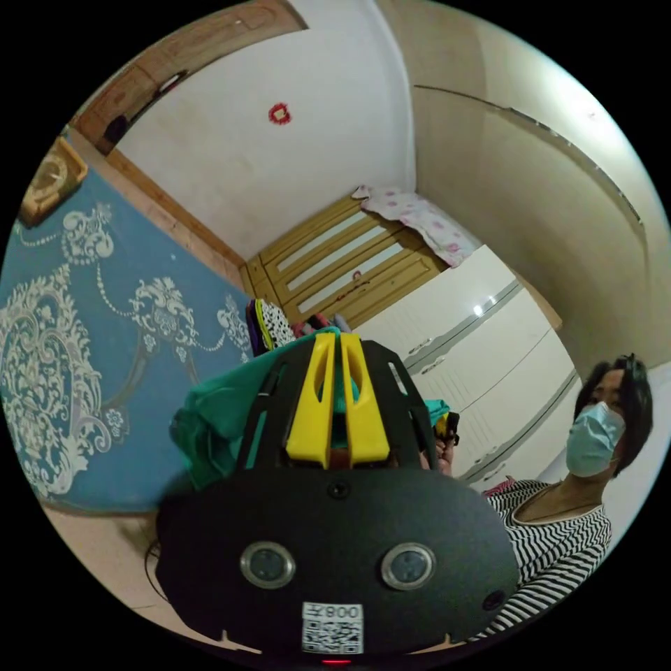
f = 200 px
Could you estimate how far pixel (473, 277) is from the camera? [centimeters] 190.7 centimeters
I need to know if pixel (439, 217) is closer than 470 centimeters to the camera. yes
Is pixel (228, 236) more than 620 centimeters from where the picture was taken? no
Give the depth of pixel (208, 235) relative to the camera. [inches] 88.9 inches
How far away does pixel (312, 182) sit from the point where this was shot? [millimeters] 2345 millimeters
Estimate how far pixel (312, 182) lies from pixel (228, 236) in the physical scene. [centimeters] 152.4 centimeters
